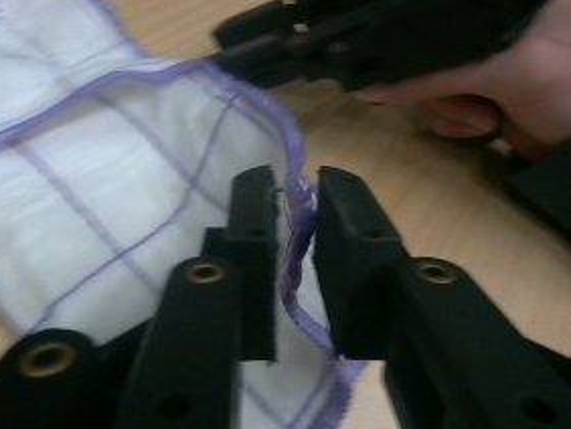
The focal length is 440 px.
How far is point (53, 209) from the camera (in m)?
0.163
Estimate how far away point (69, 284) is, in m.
0.151
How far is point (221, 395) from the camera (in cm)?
5.0
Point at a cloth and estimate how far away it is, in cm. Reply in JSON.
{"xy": [61, 144], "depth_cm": 18.4}
